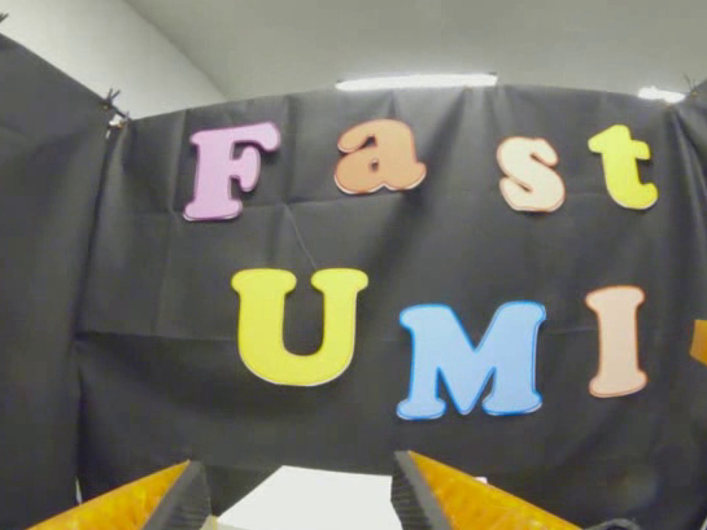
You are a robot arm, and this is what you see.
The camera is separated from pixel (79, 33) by 150 centimeters.
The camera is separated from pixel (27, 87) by 87 centimeters.
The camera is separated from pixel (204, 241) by 114 centimeters.
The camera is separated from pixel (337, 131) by 122 centimeters.
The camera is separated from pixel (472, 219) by 112 centimeters.
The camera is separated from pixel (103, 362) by 102 centimeters.
